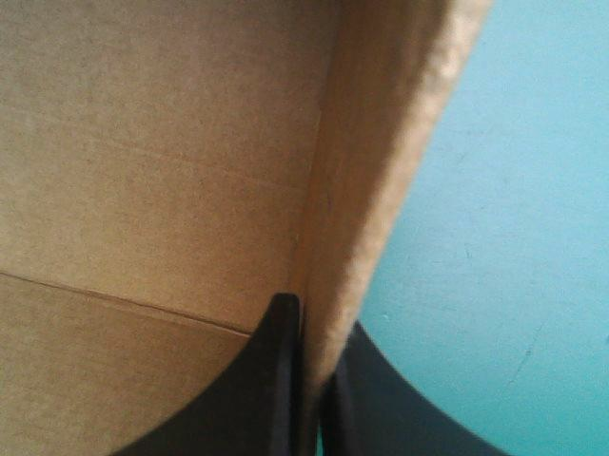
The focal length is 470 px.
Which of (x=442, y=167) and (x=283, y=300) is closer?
(x=283, y=300)

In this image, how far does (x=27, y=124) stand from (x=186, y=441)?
0.192 metres

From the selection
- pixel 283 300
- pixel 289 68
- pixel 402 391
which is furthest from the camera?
pixel 289 68

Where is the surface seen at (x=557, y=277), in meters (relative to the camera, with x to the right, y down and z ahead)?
(0.114, 0.032, 0.214)

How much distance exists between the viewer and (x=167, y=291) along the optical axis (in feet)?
0.730

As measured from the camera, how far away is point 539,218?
0.211 meters

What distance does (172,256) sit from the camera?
0.218m

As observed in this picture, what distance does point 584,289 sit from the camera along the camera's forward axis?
213 mm

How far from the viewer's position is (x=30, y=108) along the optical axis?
0.206 meters

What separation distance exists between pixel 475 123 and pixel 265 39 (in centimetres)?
9.8

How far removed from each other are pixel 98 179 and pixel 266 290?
90mm

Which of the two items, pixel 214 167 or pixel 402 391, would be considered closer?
pixel 402 391

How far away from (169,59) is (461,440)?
0.180m

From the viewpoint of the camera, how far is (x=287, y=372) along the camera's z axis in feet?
0.275

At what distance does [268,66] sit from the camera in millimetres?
193

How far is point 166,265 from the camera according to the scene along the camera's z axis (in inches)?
8.64

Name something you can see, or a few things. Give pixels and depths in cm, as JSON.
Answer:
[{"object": "box", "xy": [171, 142], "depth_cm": 20.5}]

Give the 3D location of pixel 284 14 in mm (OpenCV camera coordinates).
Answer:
(-7, -76, 188)
